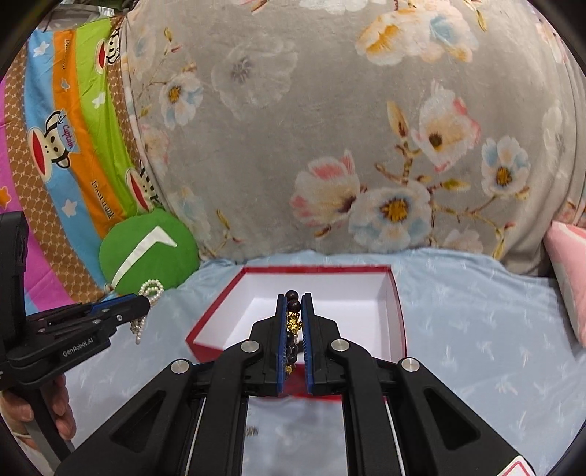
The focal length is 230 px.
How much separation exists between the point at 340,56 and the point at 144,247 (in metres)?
0.754

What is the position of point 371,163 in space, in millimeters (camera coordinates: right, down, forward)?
(170, -180, 455)

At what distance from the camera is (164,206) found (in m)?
0.717

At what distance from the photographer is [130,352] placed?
0.381 meters

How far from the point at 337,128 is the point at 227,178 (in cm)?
31.1

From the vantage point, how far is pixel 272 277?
508 mm

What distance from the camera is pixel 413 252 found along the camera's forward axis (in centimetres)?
54.1

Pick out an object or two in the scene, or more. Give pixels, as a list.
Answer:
- dark bead bracelet (292,319)

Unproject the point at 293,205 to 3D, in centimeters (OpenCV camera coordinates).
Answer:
(-0.2, -10.2, 56.8)

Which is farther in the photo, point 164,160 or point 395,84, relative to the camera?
point 164,160

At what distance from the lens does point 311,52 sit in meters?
0.339

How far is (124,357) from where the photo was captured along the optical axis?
0.363 meters

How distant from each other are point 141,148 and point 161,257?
375mm

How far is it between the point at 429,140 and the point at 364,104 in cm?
15.9

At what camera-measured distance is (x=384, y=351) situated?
341 mm

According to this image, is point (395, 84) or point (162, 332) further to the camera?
point (162, 332)

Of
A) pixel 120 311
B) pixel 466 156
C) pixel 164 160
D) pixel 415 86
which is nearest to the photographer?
pixel 120 311

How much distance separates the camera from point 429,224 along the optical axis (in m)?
0.504
